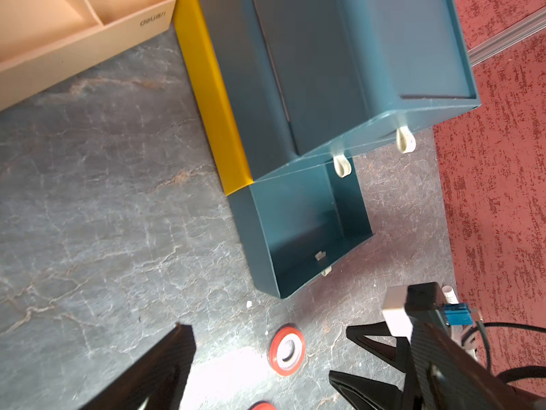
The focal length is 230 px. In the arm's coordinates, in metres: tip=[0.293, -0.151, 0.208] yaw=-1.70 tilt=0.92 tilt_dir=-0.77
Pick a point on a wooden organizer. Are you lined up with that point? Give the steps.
Wooden organizer: pixel (43, 40)
Spot straight below the gripper: (188, 288)
Offset right in the picture ≈ -0.133 m
Offset up in the picture ≈ 0.187 m
Picture right, in the arm's axes = (cos(yaw), sin(yaw)) = (cos(-1.70), sin(-1.70)) = (-0.129, -0.992)
Picture up, in the arm's axes = (-sin(yaw), cos(yaw)) = (0.992, -0.129)
Move = offset right × picture right + offset up × picture up = -0.133 × (-0.129, -0.992) + 0.187 × (0.992, -0.129) = (0.203, 0.108) m
Goal = tip + move = (0.293, -0.151) + (0.203, 0.108) = (0.496, -0.043) m
Length of the move = √(0.203² + 0.108²) = 0.230 m
Lined up (within 0.02 m)? 0.230 ≥ 0.02, so no
